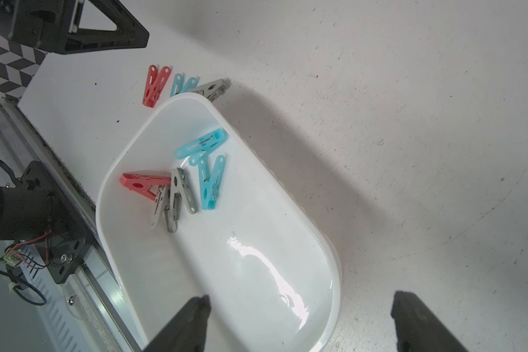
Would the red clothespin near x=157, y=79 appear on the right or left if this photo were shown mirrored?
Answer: right
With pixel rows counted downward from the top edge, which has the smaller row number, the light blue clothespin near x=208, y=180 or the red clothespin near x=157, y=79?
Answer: the red clothespin
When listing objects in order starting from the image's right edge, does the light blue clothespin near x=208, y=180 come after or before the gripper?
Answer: after
